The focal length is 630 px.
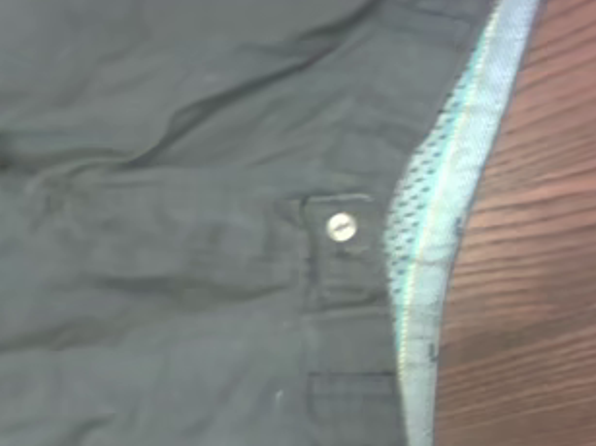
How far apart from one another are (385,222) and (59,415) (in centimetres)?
24.4

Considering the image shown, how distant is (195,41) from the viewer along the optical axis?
1.322 feet

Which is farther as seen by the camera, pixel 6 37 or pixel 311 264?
pixel 6 37

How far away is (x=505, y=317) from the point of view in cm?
36.2

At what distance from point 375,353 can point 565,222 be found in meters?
0.120

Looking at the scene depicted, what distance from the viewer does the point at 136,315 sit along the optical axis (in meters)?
0.393

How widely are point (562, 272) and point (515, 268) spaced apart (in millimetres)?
22

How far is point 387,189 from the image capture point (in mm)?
377

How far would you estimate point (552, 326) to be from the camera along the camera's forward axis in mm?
359

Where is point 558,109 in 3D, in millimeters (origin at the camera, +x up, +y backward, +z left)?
(59, -369, -133)

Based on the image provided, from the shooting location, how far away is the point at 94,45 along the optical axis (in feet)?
1.358

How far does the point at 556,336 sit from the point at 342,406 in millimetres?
117

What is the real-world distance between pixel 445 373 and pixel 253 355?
10.7 cm

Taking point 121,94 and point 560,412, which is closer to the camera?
point 560,412

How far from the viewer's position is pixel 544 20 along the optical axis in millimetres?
374

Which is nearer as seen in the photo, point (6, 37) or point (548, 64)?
point (548, 64)

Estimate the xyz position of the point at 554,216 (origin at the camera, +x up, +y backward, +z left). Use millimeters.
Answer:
(3, -364, -131)

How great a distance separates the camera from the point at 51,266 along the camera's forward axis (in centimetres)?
40.5

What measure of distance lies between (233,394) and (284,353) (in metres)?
0.040

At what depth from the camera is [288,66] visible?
393 millimetres

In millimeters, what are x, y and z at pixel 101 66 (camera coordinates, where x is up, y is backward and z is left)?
(105, -411, 131)
